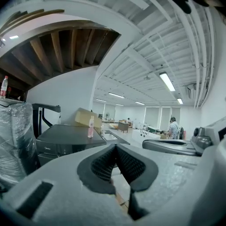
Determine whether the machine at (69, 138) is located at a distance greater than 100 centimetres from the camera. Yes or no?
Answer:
No
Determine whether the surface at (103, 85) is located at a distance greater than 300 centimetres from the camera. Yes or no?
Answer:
Yes
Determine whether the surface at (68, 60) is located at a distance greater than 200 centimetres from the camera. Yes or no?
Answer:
No
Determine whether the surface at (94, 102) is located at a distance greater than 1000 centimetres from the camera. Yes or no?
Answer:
No
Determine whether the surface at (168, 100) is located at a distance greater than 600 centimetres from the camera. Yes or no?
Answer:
No
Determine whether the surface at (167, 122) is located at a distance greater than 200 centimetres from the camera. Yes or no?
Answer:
Yes
